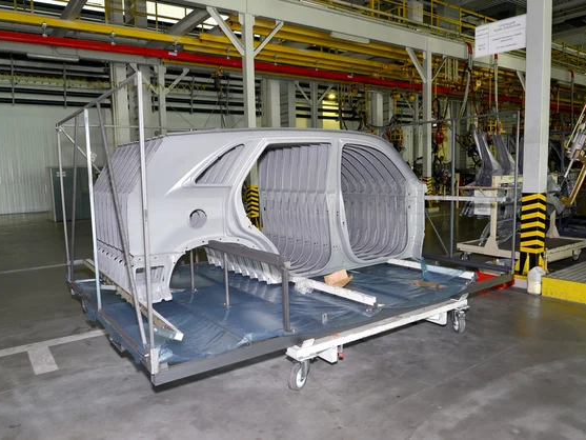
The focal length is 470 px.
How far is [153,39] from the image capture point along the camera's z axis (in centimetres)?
965

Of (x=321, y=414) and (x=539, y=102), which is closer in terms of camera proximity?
(x=321, y=414)

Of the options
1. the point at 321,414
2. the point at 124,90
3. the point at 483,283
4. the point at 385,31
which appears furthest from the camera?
the point at 124,90

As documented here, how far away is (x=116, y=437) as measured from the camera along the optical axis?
2714mm

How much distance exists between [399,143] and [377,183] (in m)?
11.3

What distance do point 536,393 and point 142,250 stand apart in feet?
9.53

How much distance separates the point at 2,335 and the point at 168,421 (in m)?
2.59

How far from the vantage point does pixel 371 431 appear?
2741mm

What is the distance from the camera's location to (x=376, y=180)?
5.49 metres

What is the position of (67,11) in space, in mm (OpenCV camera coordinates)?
(-3914, -3630, 8084)

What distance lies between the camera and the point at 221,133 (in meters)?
3.72

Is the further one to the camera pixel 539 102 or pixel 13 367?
pixel 539 102

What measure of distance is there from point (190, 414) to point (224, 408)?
0.21 m

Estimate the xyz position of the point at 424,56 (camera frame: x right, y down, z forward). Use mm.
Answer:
(3065, -3815, 10968)

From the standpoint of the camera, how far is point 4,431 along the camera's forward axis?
9.20 feet

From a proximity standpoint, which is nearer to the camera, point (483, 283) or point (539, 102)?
point (483, 283)

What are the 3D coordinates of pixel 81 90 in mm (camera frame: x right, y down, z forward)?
(-7493, -4604, 16485)

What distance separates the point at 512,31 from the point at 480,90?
37.1 feet

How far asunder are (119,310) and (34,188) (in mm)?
15593

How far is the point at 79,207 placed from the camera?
49.3 ft

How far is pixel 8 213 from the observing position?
16633mm

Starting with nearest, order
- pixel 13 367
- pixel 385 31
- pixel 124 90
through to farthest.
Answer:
pixel 13 367 < pixel 385 31 < pixel 124 90

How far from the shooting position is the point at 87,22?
28.6ft
